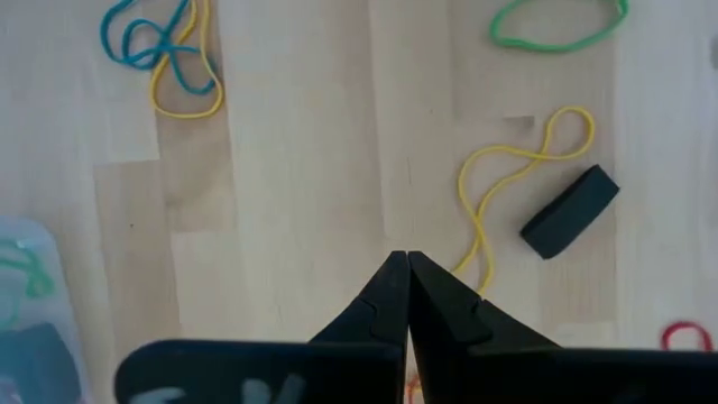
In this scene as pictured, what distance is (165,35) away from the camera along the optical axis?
0.225m

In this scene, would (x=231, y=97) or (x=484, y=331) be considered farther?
(x=231, y=97)

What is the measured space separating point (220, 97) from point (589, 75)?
0.223 m

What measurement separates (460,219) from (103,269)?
0.237m

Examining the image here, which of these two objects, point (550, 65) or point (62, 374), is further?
point (62, 374)

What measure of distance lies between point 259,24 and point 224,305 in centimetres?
18.0

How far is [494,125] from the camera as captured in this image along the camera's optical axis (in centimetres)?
21.8

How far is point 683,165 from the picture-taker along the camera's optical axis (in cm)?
21.2

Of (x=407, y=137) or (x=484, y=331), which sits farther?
(x=407, y=137)

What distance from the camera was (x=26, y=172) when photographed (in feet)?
0.784

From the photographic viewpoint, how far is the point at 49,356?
9.27 inches

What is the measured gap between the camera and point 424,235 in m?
0.226

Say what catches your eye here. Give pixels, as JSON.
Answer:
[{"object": "yellow band", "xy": [500, 185]}]

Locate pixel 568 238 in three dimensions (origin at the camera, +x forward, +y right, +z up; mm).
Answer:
(203, 116, -18)

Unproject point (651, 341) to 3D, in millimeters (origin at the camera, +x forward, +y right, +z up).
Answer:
(222, 179, -84)

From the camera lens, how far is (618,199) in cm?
21.6

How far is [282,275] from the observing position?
0.234 metres

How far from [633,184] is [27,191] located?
1.268ft
